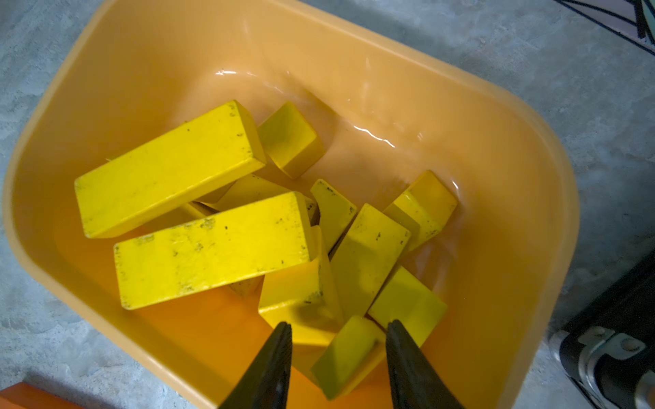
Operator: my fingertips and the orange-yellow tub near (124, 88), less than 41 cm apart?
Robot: Yep.
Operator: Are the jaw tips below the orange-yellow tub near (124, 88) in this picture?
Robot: Yep.
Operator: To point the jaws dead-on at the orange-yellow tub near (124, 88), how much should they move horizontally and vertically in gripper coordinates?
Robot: 13.8 cm left, 8.3 cm up.
